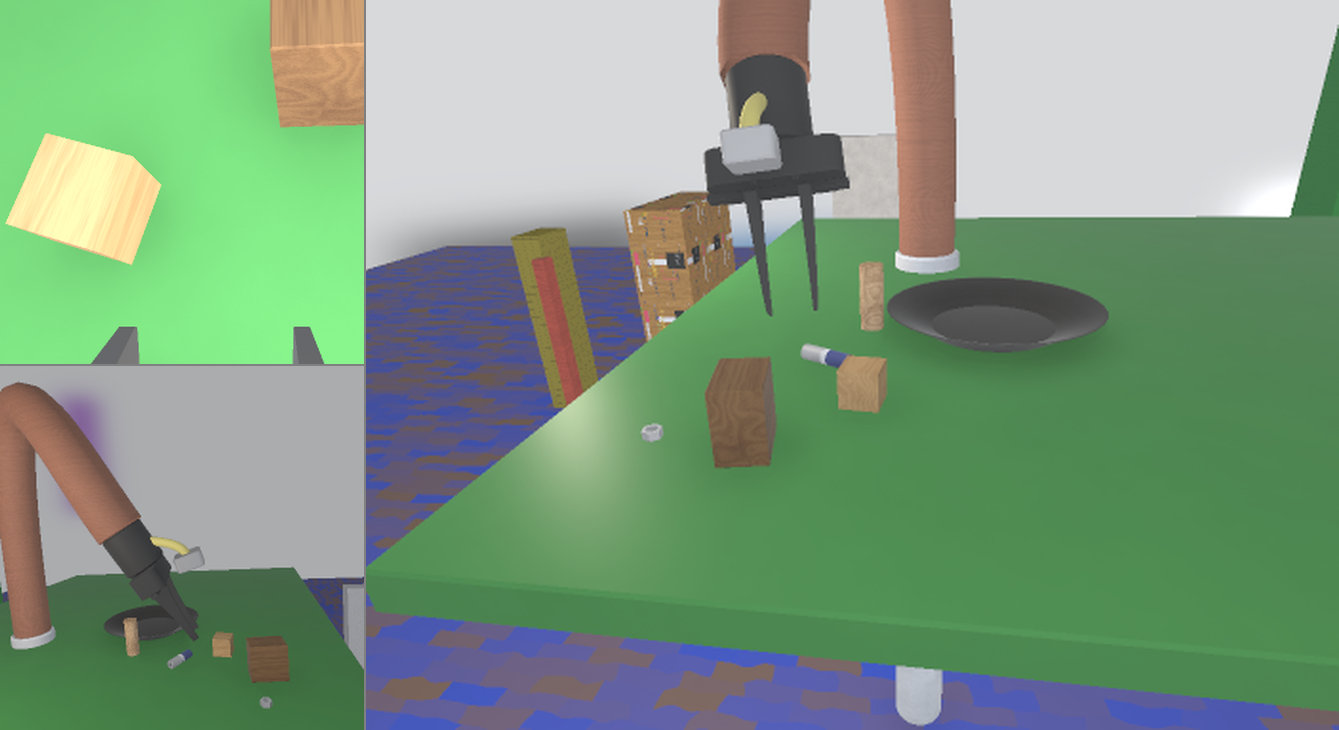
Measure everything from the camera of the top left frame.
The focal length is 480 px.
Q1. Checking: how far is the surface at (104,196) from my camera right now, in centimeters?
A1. 15.6

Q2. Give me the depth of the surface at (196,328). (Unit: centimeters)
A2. 16.8

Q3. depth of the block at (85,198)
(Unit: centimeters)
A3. 15.7

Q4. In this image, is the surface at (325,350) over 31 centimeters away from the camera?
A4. No.

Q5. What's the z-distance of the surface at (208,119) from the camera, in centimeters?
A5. 19.0

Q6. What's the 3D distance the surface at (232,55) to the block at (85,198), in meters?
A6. 0.085

